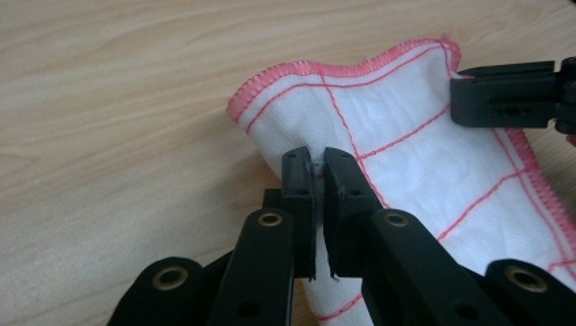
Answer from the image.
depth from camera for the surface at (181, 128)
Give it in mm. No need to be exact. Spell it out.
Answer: one hundred forty-eight millimetres
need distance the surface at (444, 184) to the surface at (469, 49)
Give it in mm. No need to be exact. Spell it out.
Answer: one hundred forty-four millimetres
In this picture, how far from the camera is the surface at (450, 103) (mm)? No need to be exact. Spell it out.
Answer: one hundred fifty-four millimetres
